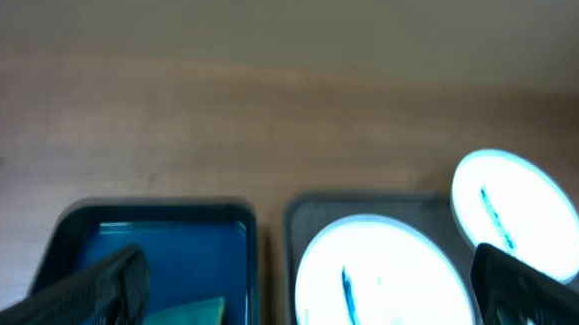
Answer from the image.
State the up/down offset of the green sponge at (194,309) from the gripper's pointing line in the gripper's own frame. Measure in centimetres. Number only. Use signs: + is up.
Answer:
-18.3
In the direction the gripper is pointing, how far off is the green sponge at (194,309) in centimetres? Number only.
Answer:
12.1
Work out how far left or right the green sponge at (194,309) is from the claw. Measure in centimetres. Number only. Count right as positive.
Answer:
-10.3
